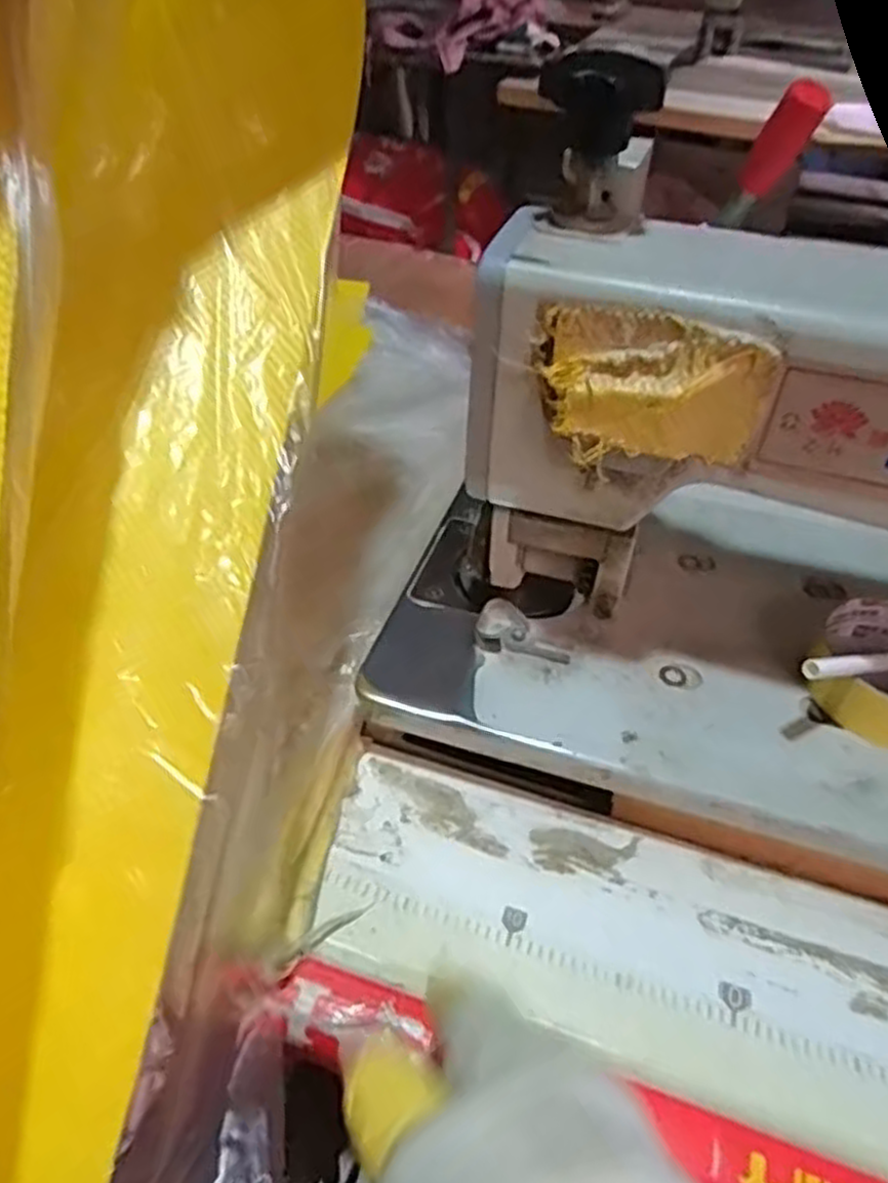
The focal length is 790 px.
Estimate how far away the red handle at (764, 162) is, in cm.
31.9
